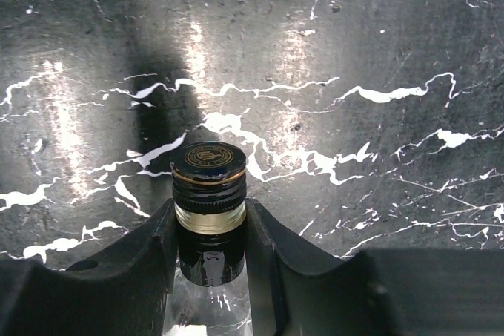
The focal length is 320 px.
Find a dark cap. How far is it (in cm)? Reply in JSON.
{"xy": [207, 163], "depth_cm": 11.4}
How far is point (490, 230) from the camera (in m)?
0.266
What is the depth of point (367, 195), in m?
0.218
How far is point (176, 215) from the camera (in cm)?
12.2
